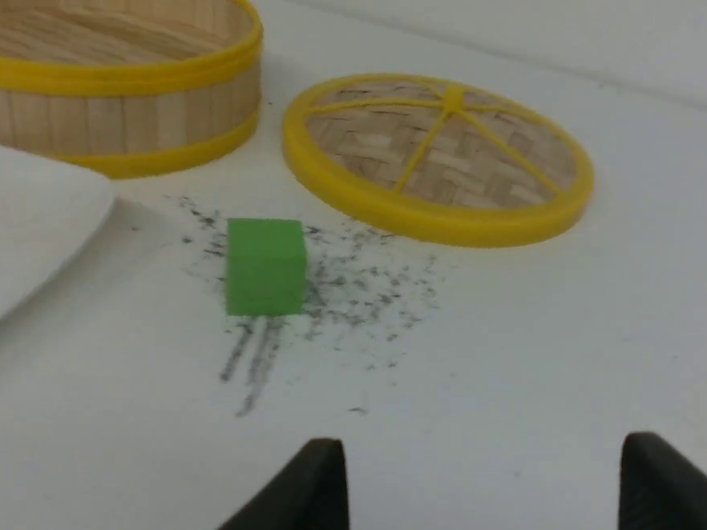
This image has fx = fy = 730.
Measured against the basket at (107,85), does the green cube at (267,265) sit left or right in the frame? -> right
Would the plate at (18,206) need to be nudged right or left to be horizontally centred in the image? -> right
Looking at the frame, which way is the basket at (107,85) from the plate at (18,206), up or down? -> up
